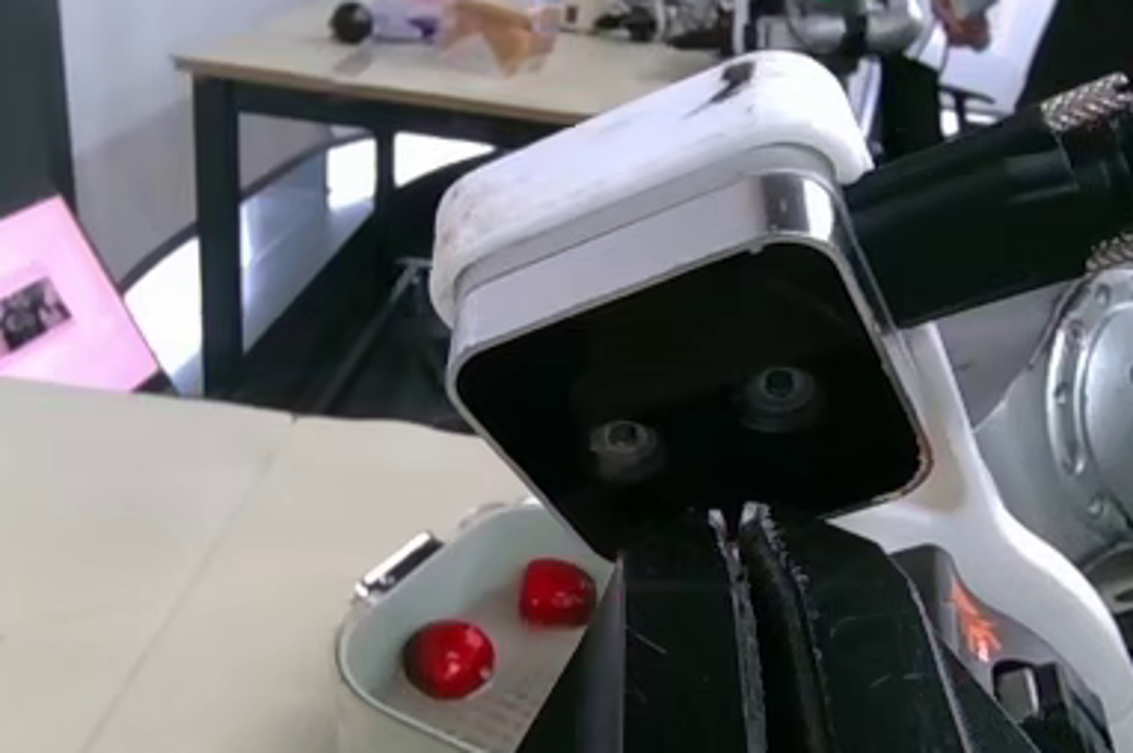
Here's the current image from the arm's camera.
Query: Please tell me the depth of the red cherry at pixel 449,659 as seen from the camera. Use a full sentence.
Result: In camera coordinates, the red cherry at pixel 449,659 has a depth of 40.0 cm.
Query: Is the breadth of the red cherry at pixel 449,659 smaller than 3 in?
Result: yep
